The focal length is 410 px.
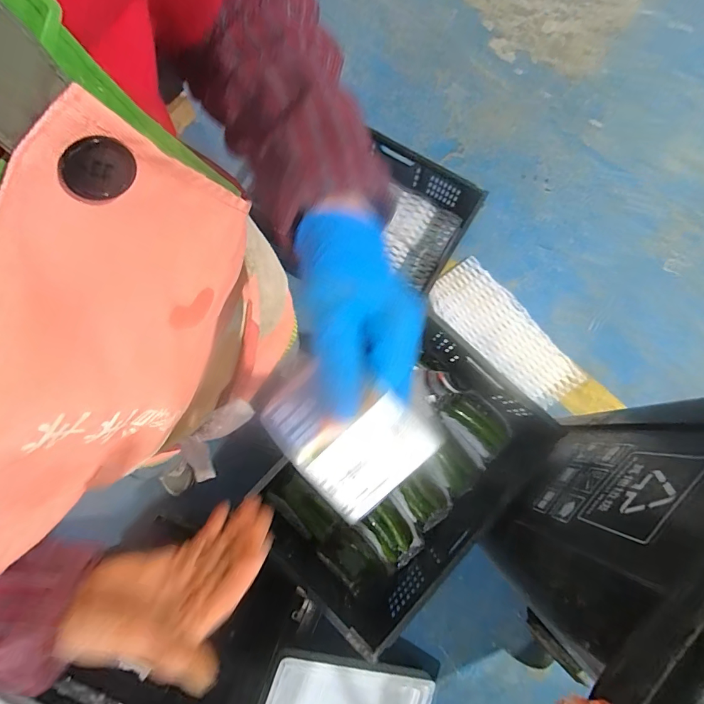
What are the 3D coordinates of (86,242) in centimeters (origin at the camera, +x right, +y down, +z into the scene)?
(-10.2, -4.2, 15.6)

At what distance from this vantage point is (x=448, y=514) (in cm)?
100.4

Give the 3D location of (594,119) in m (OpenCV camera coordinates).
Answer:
(0.932, -0.894, 1.568)

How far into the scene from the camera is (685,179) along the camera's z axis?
5.186ft

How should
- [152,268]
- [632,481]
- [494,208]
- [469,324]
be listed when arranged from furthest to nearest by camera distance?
[494,208] → [469,324] → [632,481] → [152,268]

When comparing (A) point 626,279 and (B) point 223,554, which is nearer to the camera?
(B) point 223,554

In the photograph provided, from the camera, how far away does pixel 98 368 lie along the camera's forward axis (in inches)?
7.19

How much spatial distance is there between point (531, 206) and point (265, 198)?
56.75 inches

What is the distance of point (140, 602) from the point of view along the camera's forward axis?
0.290 metres

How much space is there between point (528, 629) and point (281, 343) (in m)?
1.116

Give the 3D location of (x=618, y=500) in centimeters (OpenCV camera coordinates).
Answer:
(40.4, 22.5, 61.7)

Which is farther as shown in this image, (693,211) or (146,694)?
(693,211)

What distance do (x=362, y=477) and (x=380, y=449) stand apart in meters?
0.019

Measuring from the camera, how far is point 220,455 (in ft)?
3.971

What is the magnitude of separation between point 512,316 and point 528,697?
1.090 metres

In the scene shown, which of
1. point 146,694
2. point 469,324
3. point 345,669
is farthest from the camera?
point 469,324

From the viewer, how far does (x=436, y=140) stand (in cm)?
153.3

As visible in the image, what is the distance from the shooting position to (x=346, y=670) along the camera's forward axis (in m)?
1.022

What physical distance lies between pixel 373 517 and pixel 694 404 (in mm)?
661

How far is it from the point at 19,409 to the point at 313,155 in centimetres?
19.2

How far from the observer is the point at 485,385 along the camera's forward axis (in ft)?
3.329

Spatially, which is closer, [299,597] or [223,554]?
[223,554]

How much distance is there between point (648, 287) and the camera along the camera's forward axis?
143.3 cm
